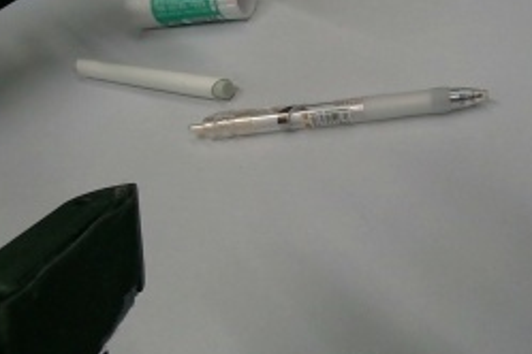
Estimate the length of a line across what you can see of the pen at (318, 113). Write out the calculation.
True size ≈ 14.6 cm
Edges: (191, 128), (488, 95)
Size in the image = √((488 - 191)² + (128 - 95)²) = 299 px
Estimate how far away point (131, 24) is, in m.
0.365
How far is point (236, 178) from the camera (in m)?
0.221
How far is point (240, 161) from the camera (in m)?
0.228
